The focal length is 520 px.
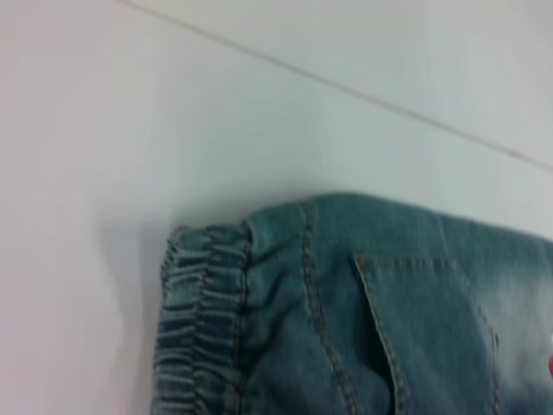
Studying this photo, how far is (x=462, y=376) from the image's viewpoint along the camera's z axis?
335mm

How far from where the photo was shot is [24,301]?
0.725ft

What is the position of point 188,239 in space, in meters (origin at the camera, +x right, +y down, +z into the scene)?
(-0.040, 0.014, 0.255)

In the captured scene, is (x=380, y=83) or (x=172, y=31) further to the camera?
(x=380, y=83)

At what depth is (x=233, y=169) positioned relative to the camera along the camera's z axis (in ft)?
1.012

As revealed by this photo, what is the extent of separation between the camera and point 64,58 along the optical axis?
0.275 metres

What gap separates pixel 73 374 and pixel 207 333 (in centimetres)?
6.0

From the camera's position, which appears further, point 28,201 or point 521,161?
point 521,161

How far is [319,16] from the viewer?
414 mm

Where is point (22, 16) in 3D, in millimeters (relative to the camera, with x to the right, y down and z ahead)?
(-126, -99, 271)

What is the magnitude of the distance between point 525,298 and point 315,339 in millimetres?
210

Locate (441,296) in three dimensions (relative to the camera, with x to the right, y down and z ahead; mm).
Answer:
(112, 57, 350)

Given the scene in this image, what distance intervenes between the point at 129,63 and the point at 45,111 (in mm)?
59

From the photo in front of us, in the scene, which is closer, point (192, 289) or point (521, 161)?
point (192, 289)

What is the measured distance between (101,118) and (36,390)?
0.134m

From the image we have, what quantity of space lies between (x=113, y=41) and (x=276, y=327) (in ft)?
0.592

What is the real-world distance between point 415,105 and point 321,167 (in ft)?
0.458

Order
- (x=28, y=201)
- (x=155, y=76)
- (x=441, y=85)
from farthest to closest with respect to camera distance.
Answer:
(x=441, y=85), (x=155, y=76), (x=28, y=201)

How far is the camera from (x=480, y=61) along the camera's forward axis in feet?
1.789

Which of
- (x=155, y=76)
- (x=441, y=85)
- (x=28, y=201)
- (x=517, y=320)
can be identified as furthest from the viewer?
(x=441, y=85)

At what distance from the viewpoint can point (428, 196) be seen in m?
0.405

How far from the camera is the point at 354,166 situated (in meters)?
0.371

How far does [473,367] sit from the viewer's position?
1.120ft
